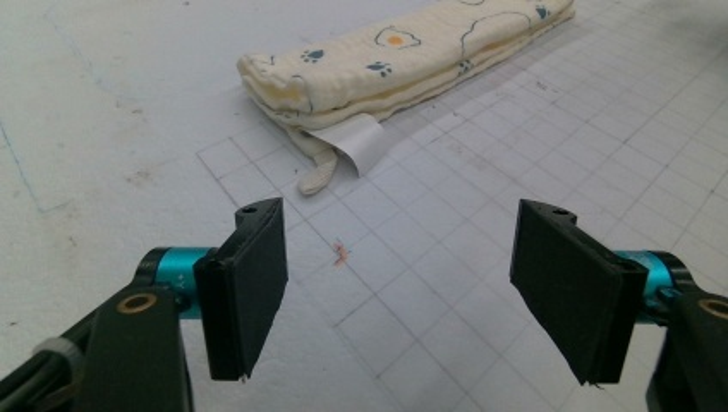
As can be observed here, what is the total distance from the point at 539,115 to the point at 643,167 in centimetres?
6.3

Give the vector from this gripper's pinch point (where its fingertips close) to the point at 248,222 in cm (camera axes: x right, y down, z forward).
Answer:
(-3.6, -0.4, -2.9)

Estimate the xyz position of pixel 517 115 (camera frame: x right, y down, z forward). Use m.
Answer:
(0.095, -0.056, 0.230)

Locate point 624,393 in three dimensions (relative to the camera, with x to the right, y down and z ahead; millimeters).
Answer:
(92, 67, 131)

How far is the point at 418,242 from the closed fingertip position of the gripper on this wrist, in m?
0.06

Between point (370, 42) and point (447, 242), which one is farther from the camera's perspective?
point (370, 42)

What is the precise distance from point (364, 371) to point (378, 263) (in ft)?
0.14

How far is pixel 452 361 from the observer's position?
13.5cm

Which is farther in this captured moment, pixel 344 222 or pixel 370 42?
pixel 370 42

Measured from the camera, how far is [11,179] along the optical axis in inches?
6.97

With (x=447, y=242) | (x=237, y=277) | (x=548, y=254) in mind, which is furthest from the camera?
(x=447, y=242)

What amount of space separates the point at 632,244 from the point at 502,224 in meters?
0.06

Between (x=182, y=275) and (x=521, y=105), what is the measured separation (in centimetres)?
22.6

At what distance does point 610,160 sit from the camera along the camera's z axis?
8.22 inches

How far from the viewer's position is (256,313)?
75 millimetres

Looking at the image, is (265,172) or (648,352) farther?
(265,172)

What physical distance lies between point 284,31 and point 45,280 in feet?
0.73

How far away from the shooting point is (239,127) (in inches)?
8.23

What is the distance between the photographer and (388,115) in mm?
216

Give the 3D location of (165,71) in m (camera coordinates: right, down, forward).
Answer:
(-0.129, -0.088, 0.241)

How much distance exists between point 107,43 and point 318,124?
0.19 meters

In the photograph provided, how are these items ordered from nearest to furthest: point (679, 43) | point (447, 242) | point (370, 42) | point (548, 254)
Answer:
point (548, 254)
point (447, 242)
point (370, 42)
point (679, 43)

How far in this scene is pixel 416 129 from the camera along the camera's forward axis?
0.22 m

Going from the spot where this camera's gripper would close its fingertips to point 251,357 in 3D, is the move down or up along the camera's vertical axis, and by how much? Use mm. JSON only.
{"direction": "down", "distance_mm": 22}

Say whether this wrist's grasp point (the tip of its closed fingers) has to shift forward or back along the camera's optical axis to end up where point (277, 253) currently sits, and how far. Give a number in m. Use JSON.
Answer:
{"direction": "back", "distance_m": 0.023}

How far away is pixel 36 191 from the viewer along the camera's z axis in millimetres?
173

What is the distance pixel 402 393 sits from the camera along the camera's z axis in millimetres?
127
